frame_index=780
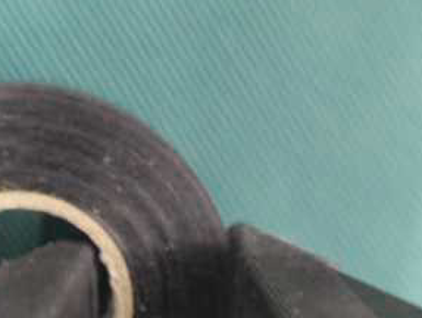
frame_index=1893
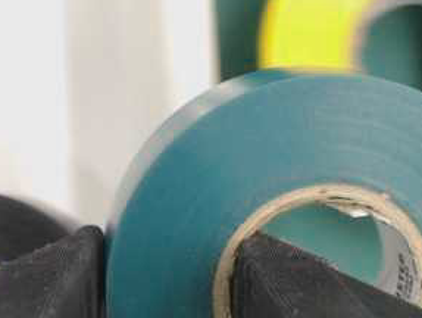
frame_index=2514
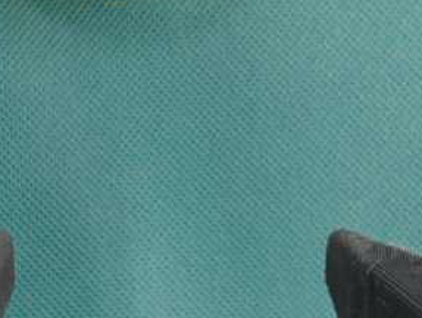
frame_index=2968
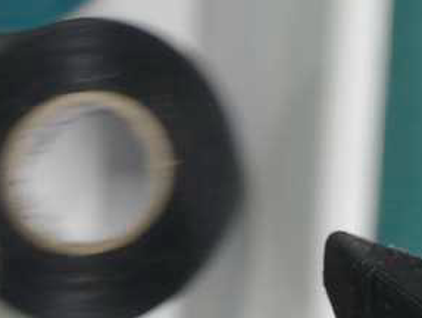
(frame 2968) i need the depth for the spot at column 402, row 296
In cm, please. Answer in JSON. {"result_cm": 13}
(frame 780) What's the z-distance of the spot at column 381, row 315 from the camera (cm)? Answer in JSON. {"result_cm": 11}
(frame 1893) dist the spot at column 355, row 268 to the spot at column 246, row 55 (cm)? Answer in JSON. {"result_cm": 6}
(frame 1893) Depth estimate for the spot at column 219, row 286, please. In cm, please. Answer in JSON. {"result_cm": 14}
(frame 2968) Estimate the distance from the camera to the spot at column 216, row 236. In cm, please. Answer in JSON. {"result_cm": 20}
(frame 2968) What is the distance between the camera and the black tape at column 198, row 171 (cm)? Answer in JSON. {"result_cm": 20}
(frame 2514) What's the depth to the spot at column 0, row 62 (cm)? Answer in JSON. {"result_cm": 22}
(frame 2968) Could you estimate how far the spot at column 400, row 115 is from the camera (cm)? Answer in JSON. {"result_cm": 23}
